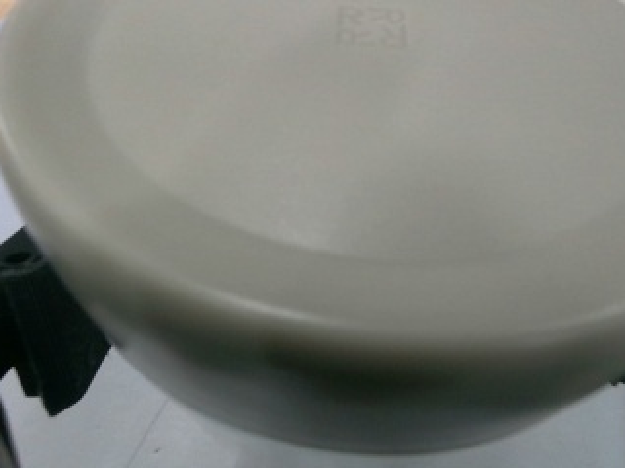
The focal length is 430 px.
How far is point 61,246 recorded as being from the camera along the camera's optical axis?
0.071 m

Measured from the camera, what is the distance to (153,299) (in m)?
0.064

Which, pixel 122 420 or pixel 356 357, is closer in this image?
pixel 356 357

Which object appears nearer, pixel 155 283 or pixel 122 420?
pixel 155 283

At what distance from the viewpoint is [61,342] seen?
3.02 inches

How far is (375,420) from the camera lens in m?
0.067

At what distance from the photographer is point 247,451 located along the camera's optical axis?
18.7 cm

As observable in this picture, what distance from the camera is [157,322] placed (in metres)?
0.065

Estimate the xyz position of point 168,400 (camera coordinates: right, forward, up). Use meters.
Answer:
(-0.067, 0.197, -0.078)

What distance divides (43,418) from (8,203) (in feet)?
0.448

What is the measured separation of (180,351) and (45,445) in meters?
0.171

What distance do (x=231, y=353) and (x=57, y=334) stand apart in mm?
37

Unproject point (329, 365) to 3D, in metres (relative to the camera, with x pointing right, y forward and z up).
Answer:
(0.002, 0.061, -0.019)

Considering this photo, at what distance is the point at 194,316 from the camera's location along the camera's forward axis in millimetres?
62

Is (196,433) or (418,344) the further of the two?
(196,433)

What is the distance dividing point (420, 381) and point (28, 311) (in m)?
0.066

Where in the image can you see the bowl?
(362, 176)

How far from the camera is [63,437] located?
18.7 cm
